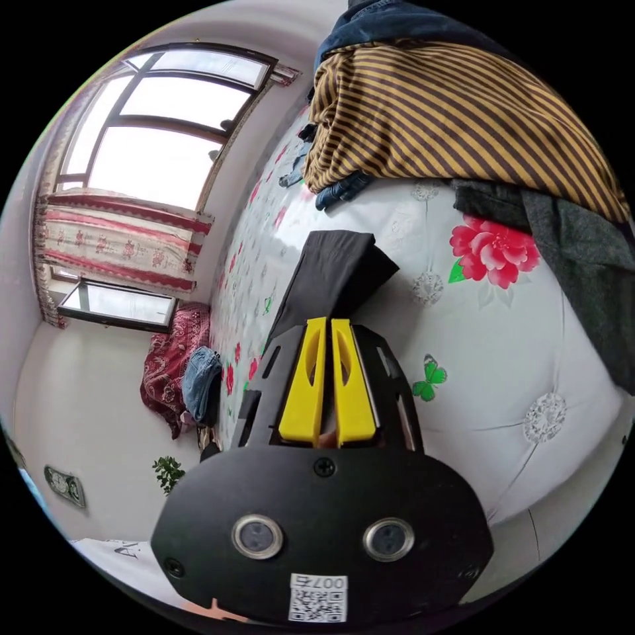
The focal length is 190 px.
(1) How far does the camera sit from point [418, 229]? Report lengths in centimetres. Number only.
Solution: 17.7
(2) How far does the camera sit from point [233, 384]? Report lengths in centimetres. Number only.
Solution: 69.8
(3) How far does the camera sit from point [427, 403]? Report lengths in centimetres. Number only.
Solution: 14.7
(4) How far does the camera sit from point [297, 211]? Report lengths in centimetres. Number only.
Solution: 45.3
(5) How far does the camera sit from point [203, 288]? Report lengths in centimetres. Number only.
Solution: 190.7
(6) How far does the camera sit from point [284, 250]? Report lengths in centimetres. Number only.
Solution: 46.5
